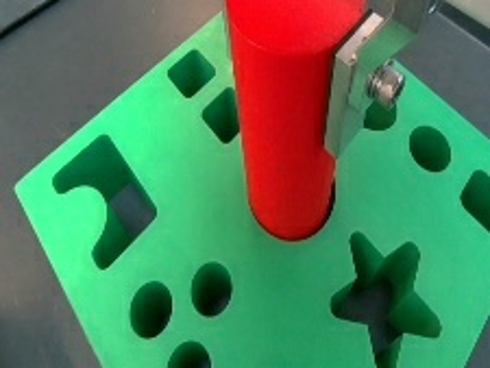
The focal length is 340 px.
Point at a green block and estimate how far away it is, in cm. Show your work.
Location: (194, 314)
Endpoints: (58, 150), (471, 346)
Span in the image = √((471 − 58)² + (346 − 150)²) = 457 px
Real span ≈ 25.3 cm
Depth = focal length × real span ÷ span in the image = 340 × 25.3 ÷ 457 = 18.8 cm
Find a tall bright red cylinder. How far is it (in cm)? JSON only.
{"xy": [288, 5], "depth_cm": 11.6}
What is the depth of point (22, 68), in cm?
30.6
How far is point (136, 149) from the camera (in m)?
0.216
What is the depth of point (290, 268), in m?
0.186
